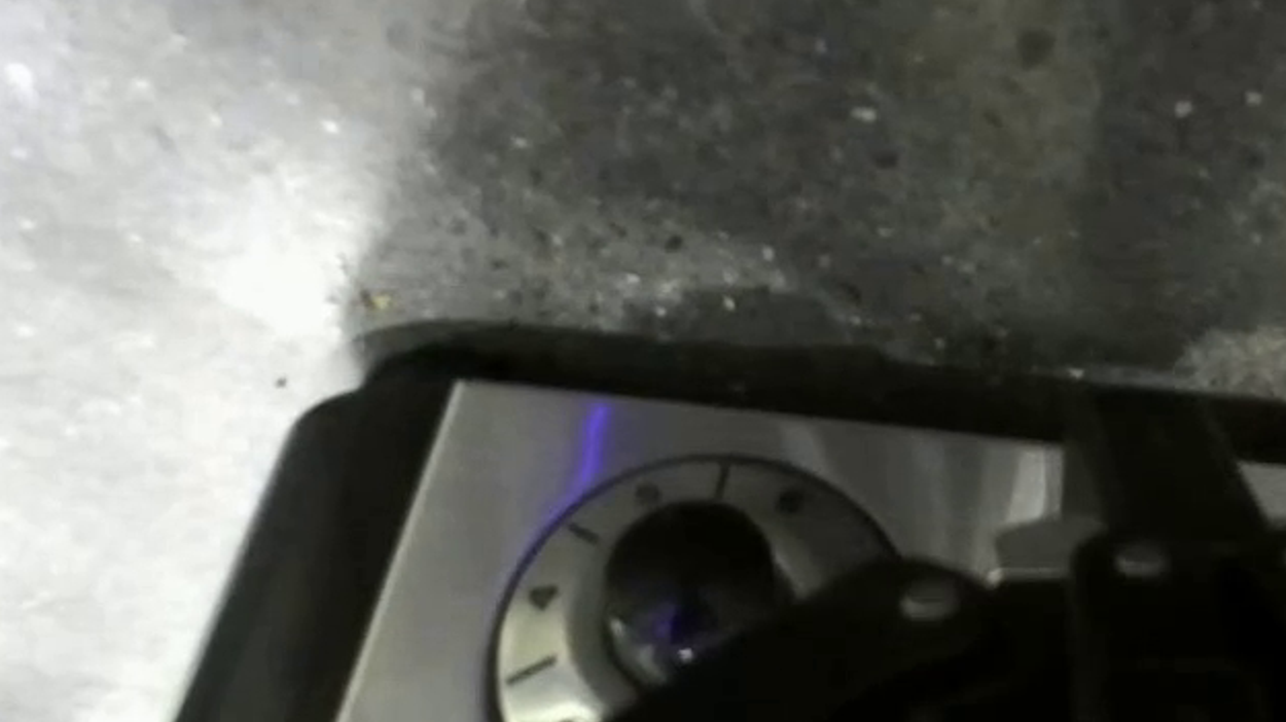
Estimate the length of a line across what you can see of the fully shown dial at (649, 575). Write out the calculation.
Physical size ≈ 4.4 cm
Edges: (492, 671), (814, 477)
Size in pixels = √((814 − 492)² + (671 − 477)²) = 376 px
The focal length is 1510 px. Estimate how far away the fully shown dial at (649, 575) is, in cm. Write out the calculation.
Depth = focal length × physical size / size in pixels = 1510 × 4.4 / 376 = 17.7 cm
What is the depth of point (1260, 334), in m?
0.197
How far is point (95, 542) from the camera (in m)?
0.298
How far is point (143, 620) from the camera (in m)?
0.329
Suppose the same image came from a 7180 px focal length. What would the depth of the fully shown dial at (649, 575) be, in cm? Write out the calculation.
Depth = focal length × physical size / size in pixels = 7180 × 4.4 / 376 = 84.0 cm
